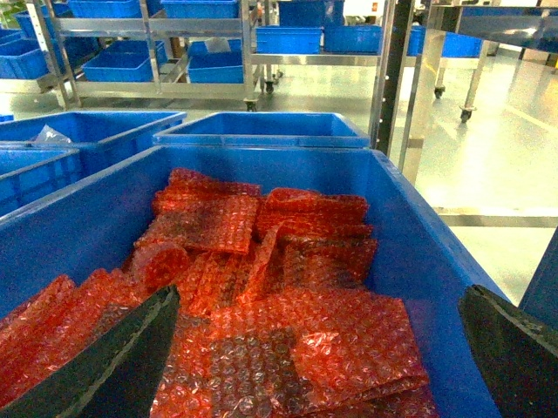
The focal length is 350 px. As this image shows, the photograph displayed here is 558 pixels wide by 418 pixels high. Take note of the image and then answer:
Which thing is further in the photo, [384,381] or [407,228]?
[407,228]

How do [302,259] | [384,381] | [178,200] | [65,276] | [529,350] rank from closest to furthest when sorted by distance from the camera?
[529,350], [384,381], [65,276], [302,259], [178,200]

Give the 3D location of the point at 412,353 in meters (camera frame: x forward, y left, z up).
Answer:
(0.249, -0.091, -0.098)

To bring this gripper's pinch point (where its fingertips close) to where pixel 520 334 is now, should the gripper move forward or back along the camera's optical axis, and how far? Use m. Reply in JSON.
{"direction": "back", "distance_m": 0.023}

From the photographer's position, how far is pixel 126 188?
1.417 feet

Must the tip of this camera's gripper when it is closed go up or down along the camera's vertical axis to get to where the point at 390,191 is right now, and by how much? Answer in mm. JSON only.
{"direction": "up", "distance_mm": 52}

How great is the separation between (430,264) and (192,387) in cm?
18.8

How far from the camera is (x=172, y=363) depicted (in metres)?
0.246

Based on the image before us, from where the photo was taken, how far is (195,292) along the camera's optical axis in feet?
1.076

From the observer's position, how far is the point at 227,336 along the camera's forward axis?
0.866ft

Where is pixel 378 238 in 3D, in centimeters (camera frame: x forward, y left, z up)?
(42.4, -11.4, -2.5)

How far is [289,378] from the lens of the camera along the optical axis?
0.229 metres

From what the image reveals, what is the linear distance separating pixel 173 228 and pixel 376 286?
0.255 m

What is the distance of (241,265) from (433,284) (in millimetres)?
209

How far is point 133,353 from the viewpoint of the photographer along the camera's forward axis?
73mm

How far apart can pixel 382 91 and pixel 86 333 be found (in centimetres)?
71.6

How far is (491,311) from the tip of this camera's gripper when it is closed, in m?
0.045

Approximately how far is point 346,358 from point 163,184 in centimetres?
39.8

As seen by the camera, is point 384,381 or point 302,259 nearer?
point 384,381

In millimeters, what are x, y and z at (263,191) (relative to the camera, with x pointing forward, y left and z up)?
(552, 33, 41)

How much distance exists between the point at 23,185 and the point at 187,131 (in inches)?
12.57

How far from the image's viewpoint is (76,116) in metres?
0.982

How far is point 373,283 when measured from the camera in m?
0.424

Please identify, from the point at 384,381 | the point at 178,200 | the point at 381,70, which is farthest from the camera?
the point at 381,70

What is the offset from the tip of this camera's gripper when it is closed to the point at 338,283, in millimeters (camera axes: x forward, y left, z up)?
(298, -53, -53)

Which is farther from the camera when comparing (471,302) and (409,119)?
(409,119)

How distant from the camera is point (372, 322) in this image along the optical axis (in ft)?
0.898
